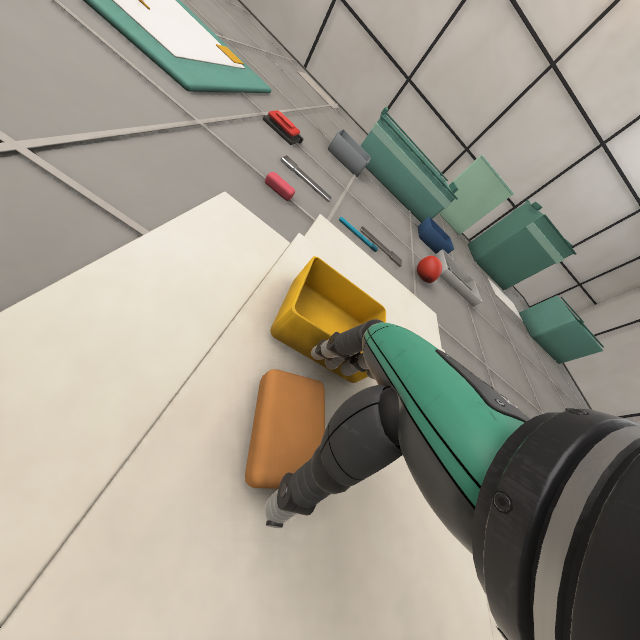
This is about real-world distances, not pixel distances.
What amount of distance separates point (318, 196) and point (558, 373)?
1266 mm

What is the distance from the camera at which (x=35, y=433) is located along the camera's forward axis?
126mm

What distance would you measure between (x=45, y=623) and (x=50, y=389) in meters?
0.105

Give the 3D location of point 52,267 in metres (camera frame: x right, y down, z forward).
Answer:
(-0.193, -0.038, 0.170)

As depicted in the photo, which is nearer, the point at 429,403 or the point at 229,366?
the point at 429,403

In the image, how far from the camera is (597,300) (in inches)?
84.74

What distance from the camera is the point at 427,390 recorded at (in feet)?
0.269

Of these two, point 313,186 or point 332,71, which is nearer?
point 313,186

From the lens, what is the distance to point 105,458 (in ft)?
0.448

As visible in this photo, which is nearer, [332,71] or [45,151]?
[45,151]

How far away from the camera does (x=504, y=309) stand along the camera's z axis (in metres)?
1.040

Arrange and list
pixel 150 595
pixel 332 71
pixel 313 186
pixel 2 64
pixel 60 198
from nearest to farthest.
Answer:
pixel 150 595 < pixel 60 198 < pixel 2 64 < pixel 313 186 < pixel 332 71

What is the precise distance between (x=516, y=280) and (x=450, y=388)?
4.963ft

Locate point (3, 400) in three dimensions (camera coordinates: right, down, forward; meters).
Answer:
(-0.168, 0.043, 0.126)

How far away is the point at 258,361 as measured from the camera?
223 mm

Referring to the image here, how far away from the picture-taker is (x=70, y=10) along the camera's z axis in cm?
32.8

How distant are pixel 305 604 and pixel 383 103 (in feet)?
7.484

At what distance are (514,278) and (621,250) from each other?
1.550 meters

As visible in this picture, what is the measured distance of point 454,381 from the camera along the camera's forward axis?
83 mm

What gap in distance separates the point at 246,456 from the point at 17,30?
1.665 ft

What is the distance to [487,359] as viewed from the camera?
59.9cm

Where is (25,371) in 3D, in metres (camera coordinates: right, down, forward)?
(-0.169, 0.029, 0.135)

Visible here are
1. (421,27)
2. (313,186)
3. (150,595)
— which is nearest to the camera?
(150,595)
